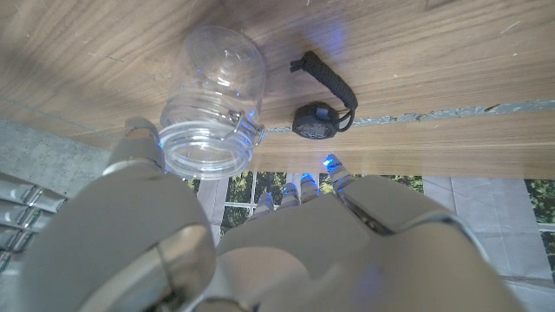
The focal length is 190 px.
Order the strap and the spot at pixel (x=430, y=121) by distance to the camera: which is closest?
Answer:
strap
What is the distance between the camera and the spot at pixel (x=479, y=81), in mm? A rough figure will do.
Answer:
166
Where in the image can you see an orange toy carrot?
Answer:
No orange toy carrot in view
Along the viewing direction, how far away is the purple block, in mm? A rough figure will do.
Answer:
Not in the image
